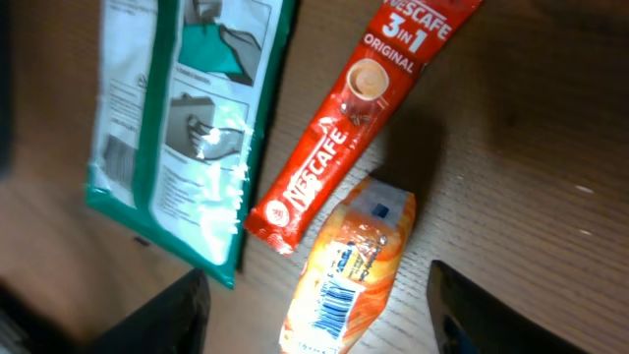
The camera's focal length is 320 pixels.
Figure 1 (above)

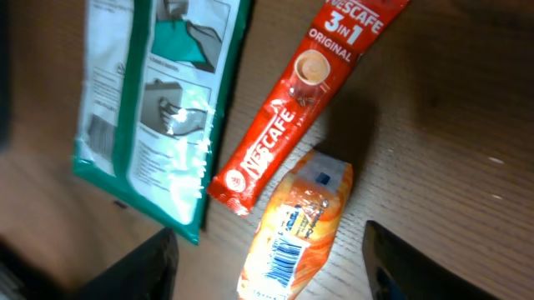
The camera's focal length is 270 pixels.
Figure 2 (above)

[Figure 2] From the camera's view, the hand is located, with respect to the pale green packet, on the right.
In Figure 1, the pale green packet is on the left.
